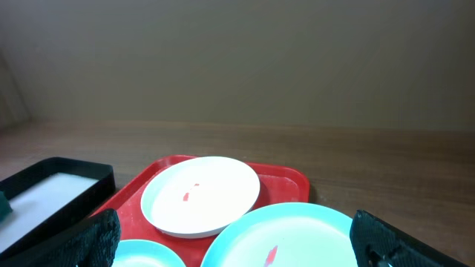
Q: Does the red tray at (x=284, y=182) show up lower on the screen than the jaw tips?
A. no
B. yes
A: A
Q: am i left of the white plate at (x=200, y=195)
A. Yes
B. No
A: B
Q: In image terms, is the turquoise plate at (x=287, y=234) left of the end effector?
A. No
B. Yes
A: A
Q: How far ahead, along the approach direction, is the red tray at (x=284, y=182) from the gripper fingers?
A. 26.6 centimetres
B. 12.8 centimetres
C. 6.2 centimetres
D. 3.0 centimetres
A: A
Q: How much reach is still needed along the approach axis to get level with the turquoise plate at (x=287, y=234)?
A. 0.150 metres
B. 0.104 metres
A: A
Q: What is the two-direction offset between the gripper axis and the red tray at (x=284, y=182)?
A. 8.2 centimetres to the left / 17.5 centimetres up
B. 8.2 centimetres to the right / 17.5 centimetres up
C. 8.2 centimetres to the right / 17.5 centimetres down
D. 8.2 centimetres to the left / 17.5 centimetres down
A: C
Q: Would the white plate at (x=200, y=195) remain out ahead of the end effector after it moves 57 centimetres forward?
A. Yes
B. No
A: B
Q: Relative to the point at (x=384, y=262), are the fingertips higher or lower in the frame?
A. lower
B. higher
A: B
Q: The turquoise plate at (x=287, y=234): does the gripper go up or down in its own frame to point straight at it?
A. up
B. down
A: B
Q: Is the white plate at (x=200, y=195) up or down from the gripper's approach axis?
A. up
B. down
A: B
